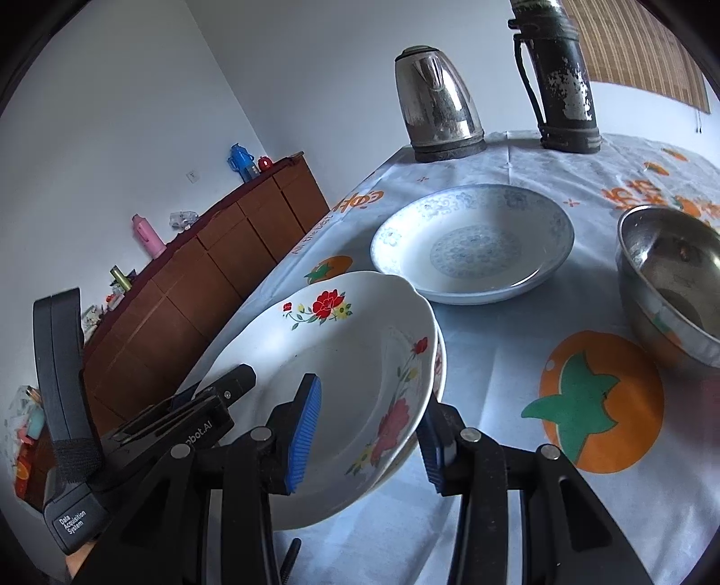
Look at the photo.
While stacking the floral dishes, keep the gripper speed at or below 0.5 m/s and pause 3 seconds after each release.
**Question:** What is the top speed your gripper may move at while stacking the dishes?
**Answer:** 0.5 m/s

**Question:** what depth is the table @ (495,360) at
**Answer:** approx. 152 millimeters

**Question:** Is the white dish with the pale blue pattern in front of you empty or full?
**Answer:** Empty

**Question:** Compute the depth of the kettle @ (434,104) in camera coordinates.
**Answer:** approx. 396 millimeters

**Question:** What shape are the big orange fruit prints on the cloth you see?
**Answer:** Round, roughly circular

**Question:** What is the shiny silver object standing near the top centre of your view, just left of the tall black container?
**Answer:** Kettle

